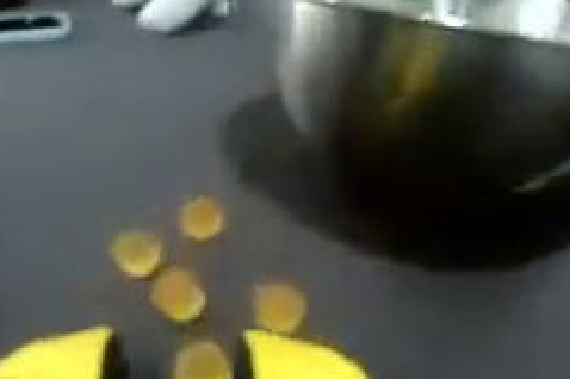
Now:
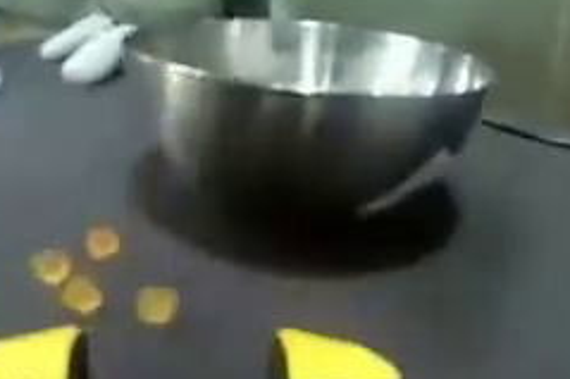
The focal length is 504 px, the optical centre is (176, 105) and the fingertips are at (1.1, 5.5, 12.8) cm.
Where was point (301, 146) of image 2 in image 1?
[447, 99]
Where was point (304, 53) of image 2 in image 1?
[436, 1]
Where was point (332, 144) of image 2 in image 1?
[485, 98]
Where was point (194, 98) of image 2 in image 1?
[324, 29]
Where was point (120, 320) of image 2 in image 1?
[225, 326]
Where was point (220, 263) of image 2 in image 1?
[341, 248]
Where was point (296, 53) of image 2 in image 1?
[427, 1]
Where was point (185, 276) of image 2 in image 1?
[303, 264]
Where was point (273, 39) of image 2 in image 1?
out of view
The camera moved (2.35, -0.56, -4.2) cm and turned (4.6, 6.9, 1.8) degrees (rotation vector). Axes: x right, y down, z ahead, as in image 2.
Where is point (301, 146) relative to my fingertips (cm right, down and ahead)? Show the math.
Same point in image 1: (447, 99)
Lens distortion: too large to triangulate
Depth: about 18.7 cm
Right of the camera: about 4.8 cm
Down from the camera: about 1.6 cm
Offset = (right, down, depth) - fingertips = (4.8, 1.6, 18.7) - (1.1, 5.5, 12.8) = (3.7, -3.9, 5.9) cm
Between the fingers? no
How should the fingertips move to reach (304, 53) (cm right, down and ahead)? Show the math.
Same point in image 1: (436, 1)
Lens distortion: too large to triangulate
Depth: about 34.4 cm
Right of the camera: about 9.0 cm
Down from the camera: about -3.6 cm
Offset = (right, down, depth) - fingertips = (9.0, -3.6, 34.4) - (1.1, 5.5, 12.8) = (7.9, -9.1, 21.6) cm
Between the fingers? no
